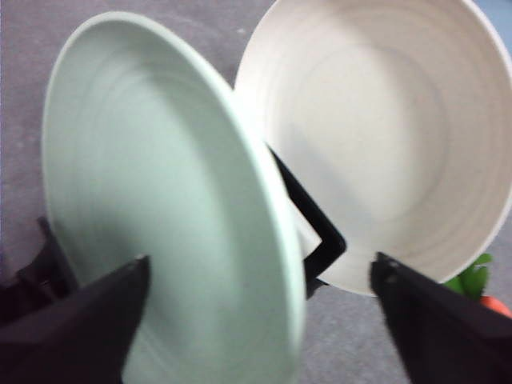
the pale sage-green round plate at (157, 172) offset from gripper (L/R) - left by 5.3 centimeters
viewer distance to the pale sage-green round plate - 18.3 centimeters
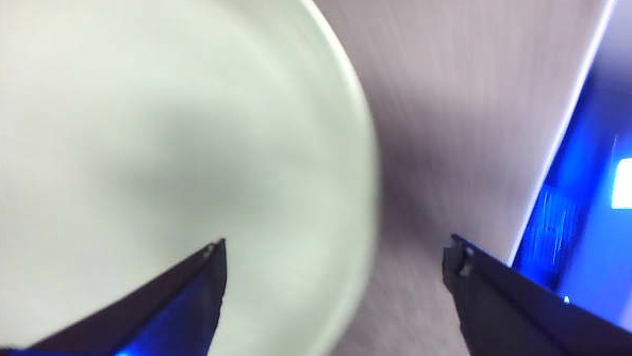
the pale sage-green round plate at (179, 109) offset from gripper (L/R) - left by 6.9 centimeters
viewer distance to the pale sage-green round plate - 21.0 centimeters
